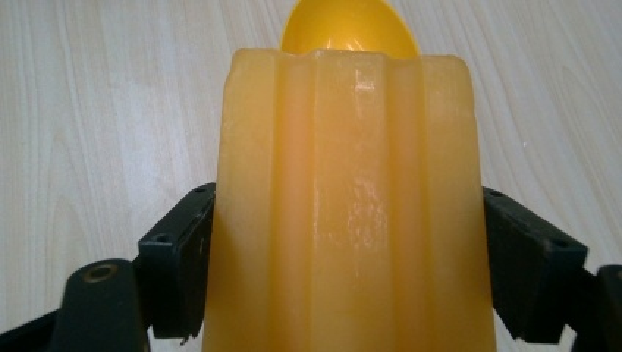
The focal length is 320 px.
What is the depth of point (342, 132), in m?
0.078
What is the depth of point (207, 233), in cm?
7.5
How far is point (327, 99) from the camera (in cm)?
8.0
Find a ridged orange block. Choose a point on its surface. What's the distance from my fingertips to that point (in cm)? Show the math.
Where the fingertips would meet: pixel (335, 194), depth ≈ 11.2 cm
Ridged orange block: pixel (345, 213), depth ≈ 7.5 cm
Ahead = object depth - fingertip depth = 7.5 - 11.2 = -3.7 cm
Right of the fingertips ≈ -0.1 cm
Down from the fingertips ≈ 0.2 cm
Total distance = √(ahead² + right² + down²) = √((-3.7)² + (-0.1)² + 0.2²) = 3.7 cm
